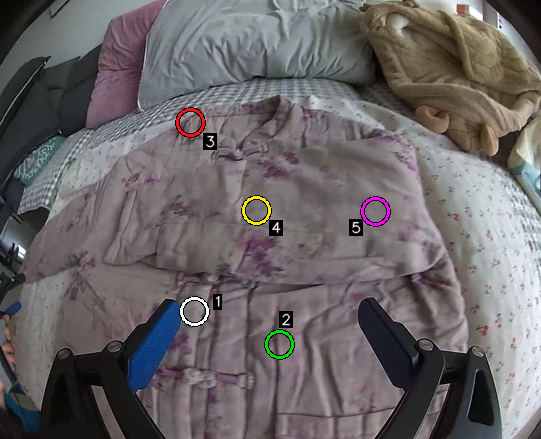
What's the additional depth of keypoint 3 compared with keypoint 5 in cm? approximately 14.6 centimetres
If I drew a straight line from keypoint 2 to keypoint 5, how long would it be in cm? approximately 16.6 centimetres
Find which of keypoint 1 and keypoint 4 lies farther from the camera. keypoint 4
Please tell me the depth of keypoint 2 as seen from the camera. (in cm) approximately 17.6 centimetres
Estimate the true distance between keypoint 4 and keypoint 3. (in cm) approximately 24.6 centimetres
